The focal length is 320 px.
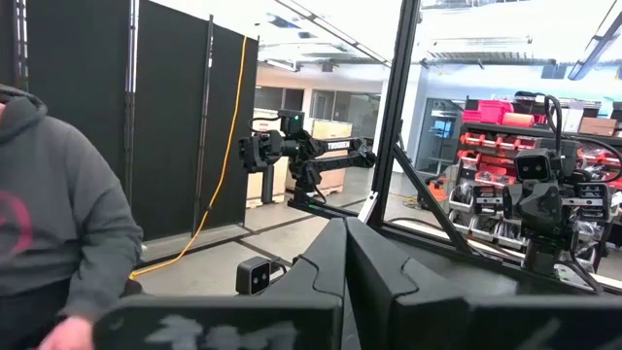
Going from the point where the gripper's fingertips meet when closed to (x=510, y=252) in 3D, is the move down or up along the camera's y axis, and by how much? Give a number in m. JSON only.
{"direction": "down", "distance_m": 0.148}

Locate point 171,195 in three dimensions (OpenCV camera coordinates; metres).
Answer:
(-0.941, 0.137, 2.103)

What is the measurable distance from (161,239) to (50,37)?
1.287 m

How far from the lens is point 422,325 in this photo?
1.84 inches

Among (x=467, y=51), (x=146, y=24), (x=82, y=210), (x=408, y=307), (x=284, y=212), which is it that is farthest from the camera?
(x=467, y=51)

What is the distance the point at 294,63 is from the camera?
4667mm

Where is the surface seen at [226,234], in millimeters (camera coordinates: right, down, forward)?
(-704, 490, 2603)

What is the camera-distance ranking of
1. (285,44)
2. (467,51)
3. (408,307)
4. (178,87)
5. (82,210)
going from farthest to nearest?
(285,44) > (467,51) > (178,87) > (82,210) > (408,307)

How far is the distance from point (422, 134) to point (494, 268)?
161.43 inches

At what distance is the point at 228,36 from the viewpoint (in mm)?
2114

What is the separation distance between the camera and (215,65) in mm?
2094

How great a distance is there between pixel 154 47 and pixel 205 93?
40.2cm

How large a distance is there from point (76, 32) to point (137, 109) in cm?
45.2

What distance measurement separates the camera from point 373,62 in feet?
14.527

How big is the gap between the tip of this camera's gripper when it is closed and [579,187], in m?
0.543

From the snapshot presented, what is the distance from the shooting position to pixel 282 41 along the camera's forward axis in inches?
174.31

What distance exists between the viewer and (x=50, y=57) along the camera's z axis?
1.466m

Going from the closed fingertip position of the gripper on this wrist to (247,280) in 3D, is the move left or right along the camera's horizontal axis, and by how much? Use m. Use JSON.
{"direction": "left", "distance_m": 0.099}

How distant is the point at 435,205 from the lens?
684mm

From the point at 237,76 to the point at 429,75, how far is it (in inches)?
122.88

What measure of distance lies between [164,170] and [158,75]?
1.932 feet

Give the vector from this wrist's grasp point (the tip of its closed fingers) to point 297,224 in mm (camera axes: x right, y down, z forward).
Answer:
(-147, 449, 2928)

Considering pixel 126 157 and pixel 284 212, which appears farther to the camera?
pixel 284 212

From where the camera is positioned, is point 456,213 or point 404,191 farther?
point 404,191

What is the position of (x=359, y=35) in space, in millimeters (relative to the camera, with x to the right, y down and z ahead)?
(647, -1923, 4313)

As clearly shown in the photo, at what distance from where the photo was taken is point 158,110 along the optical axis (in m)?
1.903

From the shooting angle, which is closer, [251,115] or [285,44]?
[251,115]
